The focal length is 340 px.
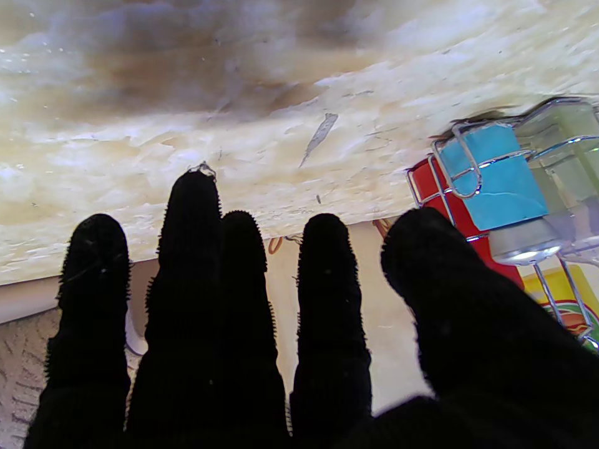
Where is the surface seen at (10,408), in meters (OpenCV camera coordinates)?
(-0.275, 0.177, 0.291)

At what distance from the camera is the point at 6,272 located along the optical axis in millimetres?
305

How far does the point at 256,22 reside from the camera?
0.11 m

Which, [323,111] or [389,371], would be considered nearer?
[323,111]

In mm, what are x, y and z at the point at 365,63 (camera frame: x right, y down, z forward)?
(28, -70, 152)

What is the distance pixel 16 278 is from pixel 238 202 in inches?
10.43

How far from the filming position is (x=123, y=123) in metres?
0.14

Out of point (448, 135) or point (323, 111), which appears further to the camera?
point (448, 135)

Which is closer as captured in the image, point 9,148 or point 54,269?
point 9,148

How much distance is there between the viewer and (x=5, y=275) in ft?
1.02

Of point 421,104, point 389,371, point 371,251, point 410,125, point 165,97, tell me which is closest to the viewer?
point 165,97

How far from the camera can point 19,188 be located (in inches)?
6.70

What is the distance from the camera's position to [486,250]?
0.836 feet

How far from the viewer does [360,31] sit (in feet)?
0.43

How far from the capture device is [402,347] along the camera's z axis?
1.512ft

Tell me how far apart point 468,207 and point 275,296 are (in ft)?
0.86

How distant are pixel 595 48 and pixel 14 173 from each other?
0.31m

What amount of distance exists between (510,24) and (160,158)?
0.574 feet

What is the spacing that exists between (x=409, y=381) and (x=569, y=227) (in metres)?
0.29

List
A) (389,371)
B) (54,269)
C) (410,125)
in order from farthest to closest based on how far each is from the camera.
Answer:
(389,371), (54,269), (410,125)

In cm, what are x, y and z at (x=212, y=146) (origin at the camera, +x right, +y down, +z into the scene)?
(-4.9, -4.3, 18.4)

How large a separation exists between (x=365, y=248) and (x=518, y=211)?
11.57 inches

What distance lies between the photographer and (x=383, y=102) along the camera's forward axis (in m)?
0.19
